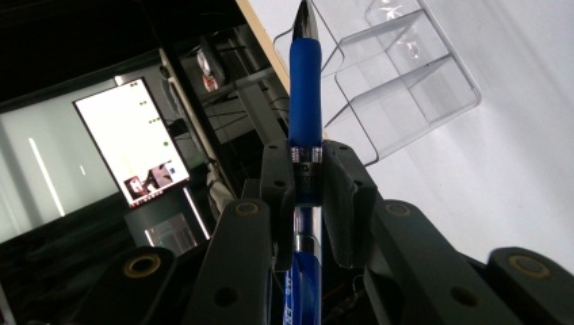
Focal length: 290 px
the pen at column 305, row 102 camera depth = 0.09 m
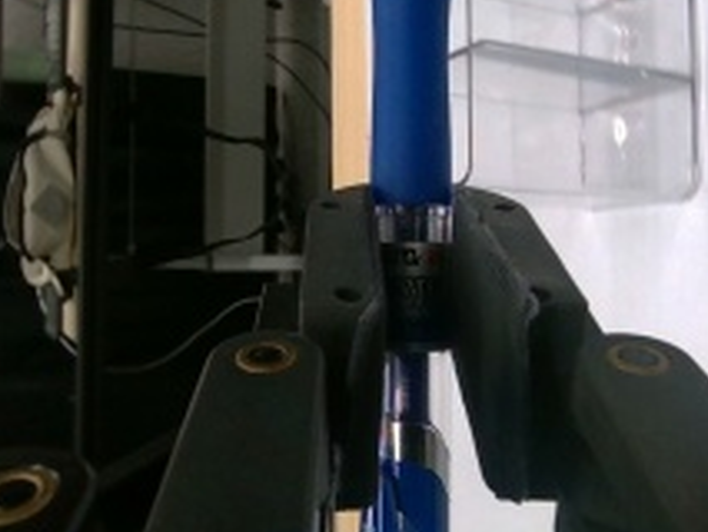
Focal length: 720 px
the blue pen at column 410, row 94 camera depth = 0.09 m
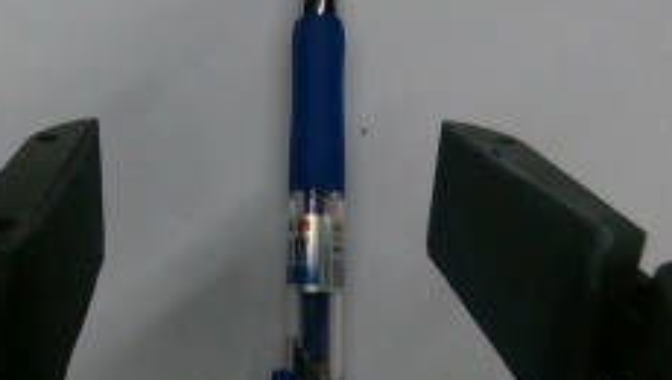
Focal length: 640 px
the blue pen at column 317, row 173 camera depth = 0.13 m
